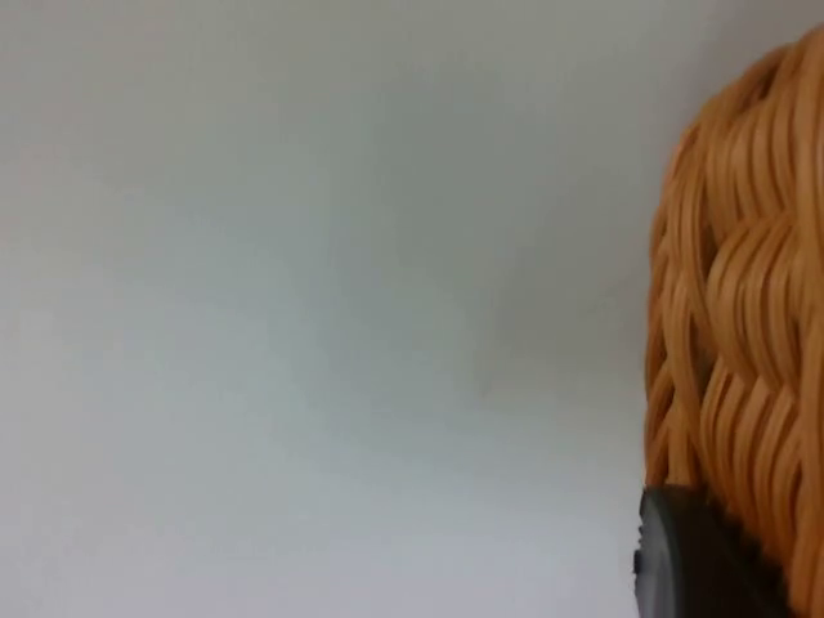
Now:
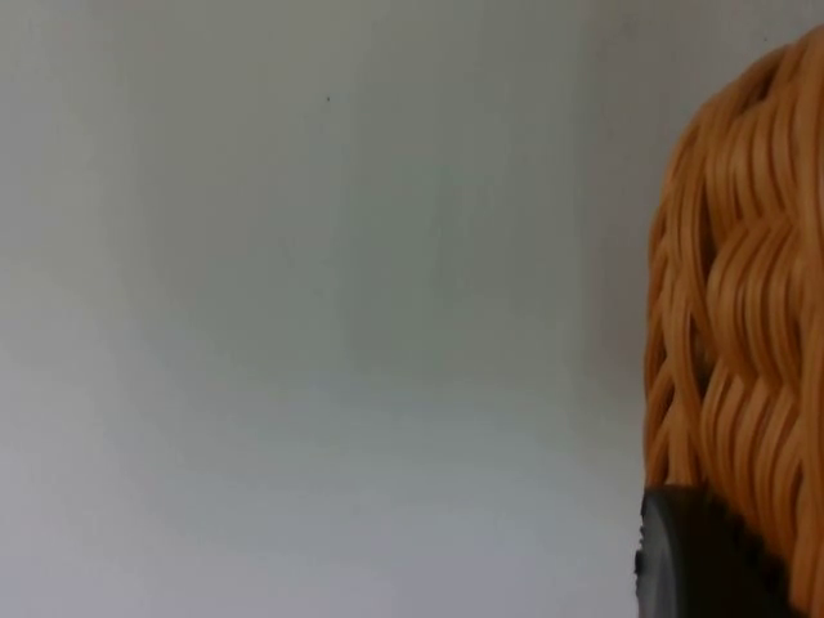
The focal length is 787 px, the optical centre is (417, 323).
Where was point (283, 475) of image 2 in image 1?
out of view
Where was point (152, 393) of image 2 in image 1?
out of view
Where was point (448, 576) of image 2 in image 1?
out of view
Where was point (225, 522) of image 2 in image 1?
out of view
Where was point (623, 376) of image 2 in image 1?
out of view
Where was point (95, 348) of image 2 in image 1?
out of view
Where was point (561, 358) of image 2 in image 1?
out of view
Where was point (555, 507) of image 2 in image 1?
out of view
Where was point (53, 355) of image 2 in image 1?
out of view
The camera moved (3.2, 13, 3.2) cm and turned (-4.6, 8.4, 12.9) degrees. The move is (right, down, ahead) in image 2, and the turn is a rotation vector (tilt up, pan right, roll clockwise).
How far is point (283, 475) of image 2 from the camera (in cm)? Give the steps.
In image 1: out of view, so can't triangulate
Depth by eye ≈ 26.3 cm
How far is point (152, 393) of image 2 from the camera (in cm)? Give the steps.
In image 1: out of view, so can't triangulate
Depth by eye ≈ 24.7 cm
